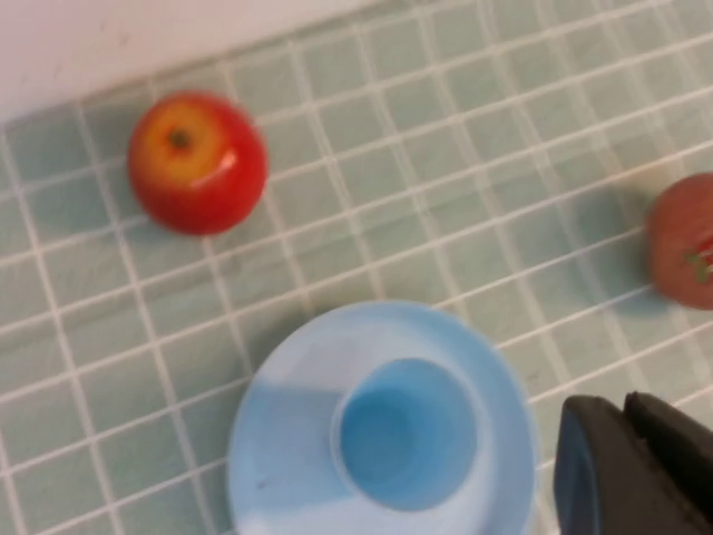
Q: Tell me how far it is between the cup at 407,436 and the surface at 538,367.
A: approx 0.109 m
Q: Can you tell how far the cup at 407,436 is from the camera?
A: Around 0.435 m.
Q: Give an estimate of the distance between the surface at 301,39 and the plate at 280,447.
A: It comes to 0.304 m.
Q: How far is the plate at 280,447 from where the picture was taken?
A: Estimated at 0.433 m.
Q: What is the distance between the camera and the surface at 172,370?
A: Around 0.443 m.
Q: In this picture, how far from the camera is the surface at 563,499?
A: I'd estimate 0.113 m.
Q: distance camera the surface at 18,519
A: Approximately 0.407 m.
